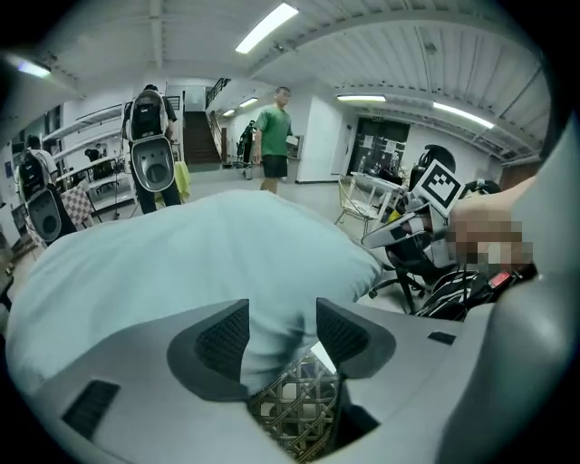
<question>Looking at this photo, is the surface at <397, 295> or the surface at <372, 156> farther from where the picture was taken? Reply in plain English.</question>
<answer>In this photo, of the surface at <397, 295> and the surface at <372, 156>, the more distant one is the surface at <372, 156>.</answer>
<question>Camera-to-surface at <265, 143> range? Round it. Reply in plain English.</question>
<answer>In camera coordinates, the surface at <265, 143> has a depth of 1.5 m.</answer>
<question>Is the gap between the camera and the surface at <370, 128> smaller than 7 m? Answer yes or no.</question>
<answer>Yes</answer>
